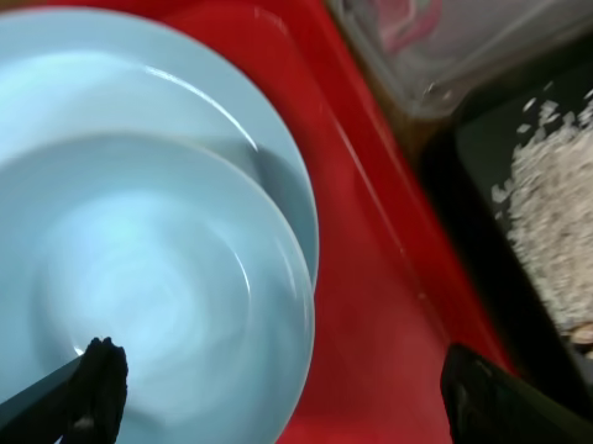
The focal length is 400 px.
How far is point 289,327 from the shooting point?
0.512 feet

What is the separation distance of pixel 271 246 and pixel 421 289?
7.9cm

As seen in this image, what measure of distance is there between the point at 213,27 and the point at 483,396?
185 mm

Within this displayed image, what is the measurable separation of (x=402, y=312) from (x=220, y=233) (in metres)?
0.09

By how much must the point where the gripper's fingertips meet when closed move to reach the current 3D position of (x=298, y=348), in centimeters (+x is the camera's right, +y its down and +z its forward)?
(0.4, 1.3, 5.4)

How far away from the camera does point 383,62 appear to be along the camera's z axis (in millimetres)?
194

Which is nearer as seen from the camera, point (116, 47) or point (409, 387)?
point (116, 47)

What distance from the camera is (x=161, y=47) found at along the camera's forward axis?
165 mm

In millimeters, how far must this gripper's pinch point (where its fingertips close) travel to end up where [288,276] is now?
64

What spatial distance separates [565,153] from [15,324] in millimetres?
267

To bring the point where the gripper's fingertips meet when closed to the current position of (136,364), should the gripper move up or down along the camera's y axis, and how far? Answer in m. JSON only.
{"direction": "down", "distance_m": 0.024}

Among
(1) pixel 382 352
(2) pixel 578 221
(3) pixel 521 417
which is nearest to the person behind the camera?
(3) pixel 521 417

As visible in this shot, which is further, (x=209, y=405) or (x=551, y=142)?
(x=551, y=142)

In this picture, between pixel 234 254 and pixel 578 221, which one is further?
pixel 578 221

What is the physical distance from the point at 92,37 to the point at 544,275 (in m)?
0.23

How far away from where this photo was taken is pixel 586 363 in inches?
7.95

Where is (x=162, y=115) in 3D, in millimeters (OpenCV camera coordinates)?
(-58, -46, 171)

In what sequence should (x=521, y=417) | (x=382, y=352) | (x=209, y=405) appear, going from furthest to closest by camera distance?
(x=382, y=352) → (x=209, y=405) → (x=521, y=417)

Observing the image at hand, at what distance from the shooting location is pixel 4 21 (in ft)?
0.49

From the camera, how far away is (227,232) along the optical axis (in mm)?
171

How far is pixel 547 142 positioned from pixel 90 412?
9.23 inches

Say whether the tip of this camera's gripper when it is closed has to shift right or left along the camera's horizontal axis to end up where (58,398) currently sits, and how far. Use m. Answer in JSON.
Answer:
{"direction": "left", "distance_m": 0.038}

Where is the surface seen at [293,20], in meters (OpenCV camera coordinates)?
(-0.002, -0.097, 0.192)

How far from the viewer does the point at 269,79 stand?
0.19 metres

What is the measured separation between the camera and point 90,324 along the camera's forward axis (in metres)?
0.16

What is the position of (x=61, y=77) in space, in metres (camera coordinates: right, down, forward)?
(-0.097, -0.060, 0.161)

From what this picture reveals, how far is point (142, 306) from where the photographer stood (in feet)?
0.54
